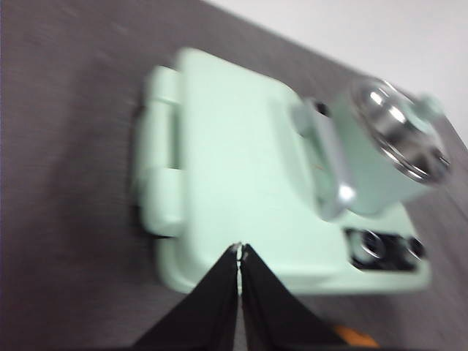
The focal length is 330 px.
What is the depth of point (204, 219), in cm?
25.2
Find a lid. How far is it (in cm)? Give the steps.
Location: (397, 120)
Edge pixels: (370, 78), (446, 172)
Span in pixels = sqrt((446 - 370)^2 + (172 - 78)^2) = 121 px
Real span ≈ 14.7 cm
Depth = focal length * real span / span in pixels = 330 * 14.7 / 121 = 40.1 cm
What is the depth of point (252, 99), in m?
0.373
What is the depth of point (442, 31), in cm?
78.1
